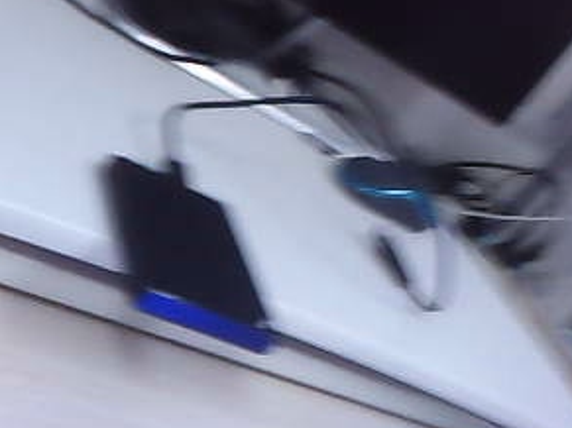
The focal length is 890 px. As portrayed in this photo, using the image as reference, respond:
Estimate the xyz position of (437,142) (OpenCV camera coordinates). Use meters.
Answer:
(0.173, -0.082, 1.041)

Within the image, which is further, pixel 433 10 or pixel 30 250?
pixel 433 10

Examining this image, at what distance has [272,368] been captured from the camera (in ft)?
1.725

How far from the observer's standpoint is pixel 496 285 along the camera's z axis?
31.25 inches

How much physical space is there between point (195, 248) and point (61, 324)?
8.0 cm

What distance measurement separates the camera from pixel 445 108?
1.015 metres

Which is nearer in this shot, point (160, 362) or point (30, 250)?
point (30, 250)

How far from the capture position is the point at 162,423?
0.440 metres

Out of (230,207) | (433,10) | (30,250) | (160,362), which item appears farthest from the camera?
(433,10)

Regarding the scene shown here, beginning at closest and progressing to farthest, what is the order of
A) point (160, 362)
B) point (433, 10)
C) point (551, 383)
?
point (160, 362) → point (551, 383) → point (433, 10)

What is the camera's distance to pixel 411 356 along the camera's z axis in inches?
21.70

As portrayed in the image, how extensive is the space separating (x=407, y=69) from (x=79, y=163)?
1.462 ft

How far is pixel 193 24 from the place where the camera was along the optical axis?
751 mm

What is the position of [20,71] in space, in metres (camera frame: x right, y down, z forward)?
(-0.154, -0.083, 0.516)

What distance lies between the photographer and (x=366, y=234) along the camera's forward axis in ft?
2.235

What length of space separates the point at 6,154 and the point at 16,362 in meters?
0.101

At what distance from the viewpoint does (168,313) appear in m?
0.397

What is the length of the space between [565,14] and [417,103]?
20.1cm

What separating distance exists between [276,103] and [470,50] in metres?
0.200

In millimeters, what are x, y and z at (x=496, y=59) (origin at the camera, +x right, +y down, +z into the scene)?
(195, -143, 854)

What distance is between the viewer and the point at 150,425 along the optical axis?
43.3 centimetres

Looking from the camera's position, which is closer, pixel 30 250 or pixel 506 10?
pixel 30 250

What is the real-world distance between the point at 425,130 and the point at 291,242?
1.604ft
